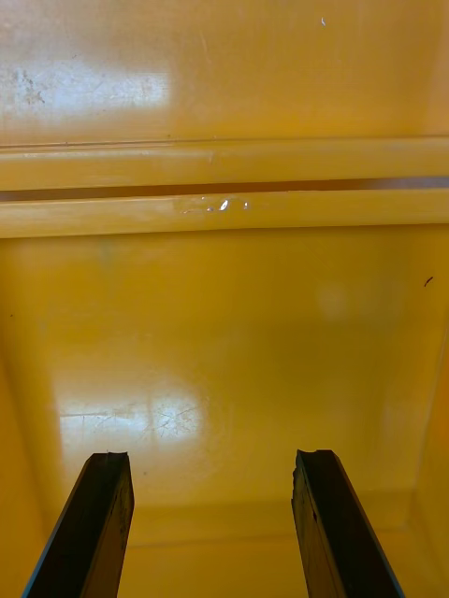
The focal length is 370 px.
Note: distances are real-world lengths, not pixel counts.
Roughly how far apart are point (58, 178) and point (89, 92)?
0.249 feet

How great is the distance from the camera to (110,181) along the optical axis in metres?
0.15

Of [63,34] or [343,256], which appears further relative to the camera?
[343,256]

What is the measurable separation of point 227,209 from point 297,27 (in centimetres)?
11.4

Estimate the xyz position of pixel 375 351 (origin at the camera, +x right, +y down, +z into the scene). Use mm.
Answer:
(110, 43, 251)

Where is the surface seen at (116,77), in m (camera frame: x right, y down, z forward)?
(-0.052, -0.112, 0.191)

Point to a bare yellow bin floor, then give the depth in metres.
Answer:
(225,355), 0.247 metres

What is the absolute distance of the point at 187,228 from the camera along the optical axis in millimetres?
155

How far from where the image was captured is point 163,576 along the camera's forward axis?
11.42 inches

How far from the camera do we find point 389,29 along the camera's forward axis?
189mm

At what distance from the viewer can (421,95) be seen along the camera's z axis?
0.20 m

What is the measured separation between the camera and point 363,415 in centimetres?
26.8

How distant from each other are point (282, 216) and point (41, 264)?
0.492 feet

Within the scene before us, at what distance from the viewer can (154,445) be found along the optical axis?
0.880ft

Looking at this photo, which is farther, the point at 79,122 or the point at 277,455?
the point at 277,455

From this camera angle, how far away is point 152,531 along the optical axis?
0.30m

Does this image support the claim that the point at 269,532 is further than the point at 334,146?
Yes

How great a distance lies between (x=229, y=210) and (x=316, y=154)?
41mm
